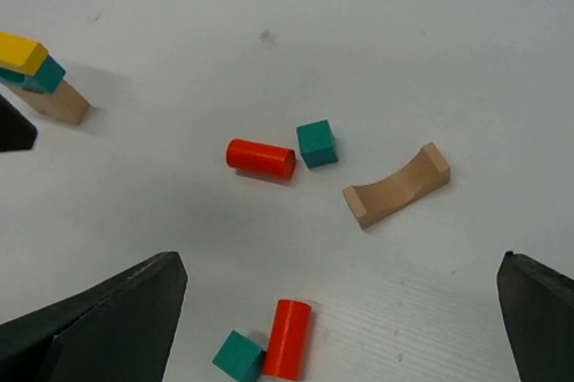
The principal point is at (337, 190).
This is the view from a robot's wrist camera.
Could you work out the 3D offset from the gripper's fingertips to the red cylinder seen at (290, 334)? Three numbers please, in millimetres, along the camera axes: x right, y down, z forward. [-31, 72, 194]
